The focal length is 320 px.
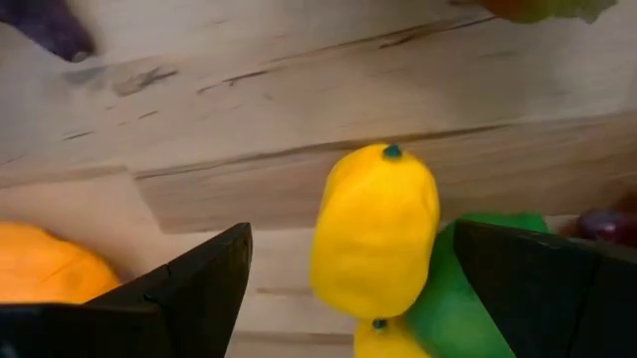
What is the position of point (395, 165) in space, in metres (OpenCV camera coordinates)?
(0.022, -0.004, 0.102)

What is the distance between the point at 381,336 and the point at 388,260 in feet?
0.167

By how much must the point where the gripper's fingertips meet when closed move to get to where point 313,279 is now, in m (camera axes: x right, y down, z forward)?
(-0.015, 0.017, 0.005)

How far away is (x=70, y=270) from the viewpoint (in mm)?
164

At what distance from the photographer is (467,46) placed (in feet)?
0.342

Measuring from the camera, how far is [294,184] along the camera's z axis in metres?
0.144

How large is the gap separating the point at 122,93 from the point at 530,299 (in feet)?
0.510

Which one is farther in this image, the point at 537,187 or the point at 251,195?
the point at 251,195

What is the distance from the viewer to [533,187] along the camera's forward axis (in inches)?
5.05

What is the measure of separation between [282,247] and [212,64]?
93 millimetres

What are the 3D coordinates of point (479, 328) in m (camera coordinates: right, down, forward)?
(0.053, 0.051, 0.110)

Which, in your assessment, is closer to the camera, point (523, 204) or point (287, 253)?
point (523, 204)

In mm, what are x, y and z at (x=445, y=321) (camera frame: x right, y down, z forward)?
(42, 50, 112)

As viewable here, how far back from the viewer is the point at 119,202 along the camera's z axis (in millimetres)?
165

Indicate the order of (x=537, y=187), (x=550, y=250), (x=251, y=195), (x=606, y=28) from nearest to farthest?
1. (x=550, y=250)
2. (x=606, y=28)
3. (x=537, y=187)
4. (x=251, y=195)

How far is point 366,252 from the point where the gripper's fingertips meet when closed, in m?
0.008

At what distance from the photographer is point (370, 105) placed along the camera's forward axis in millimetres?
119

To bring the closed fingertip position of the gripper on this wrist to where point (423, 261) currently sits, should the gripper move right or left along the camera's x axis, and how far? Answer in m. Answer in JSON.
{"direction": "right", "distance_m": 0.020}

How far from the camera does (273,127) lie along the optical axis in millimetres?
130

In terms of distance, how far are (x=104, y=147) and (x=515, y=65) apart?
17.1 centimetres

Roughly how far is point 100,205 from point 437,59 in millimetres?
176

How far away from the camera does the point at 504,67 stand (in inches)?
4.17

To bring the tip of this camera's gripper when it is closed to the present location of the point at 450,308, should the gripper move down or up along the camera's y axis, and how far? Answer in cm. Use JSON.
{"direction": "down", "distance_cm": 2.6}

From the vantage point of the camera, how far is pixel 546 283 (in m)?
0.069

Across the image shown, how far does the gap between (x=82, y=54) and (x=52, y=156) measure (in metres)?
0.063

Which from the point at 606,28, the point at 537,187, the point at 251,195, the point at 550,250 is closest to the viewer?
the point at 550,250
